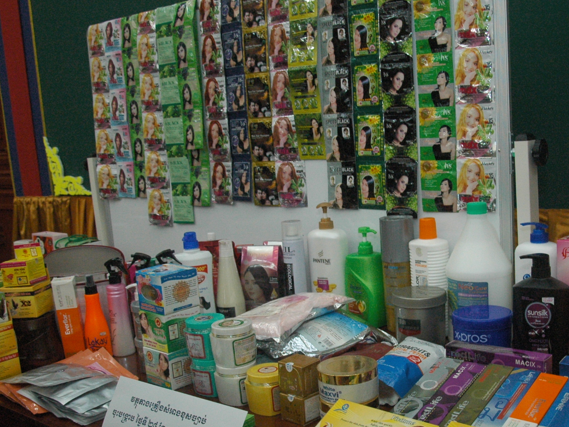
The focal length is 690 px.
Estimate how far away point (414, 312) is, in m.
1.488
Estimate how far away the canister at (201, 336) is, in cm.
132.2
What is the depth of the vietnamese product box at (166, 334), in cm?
136.9
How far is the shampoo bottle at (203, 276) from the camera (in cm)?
171.0
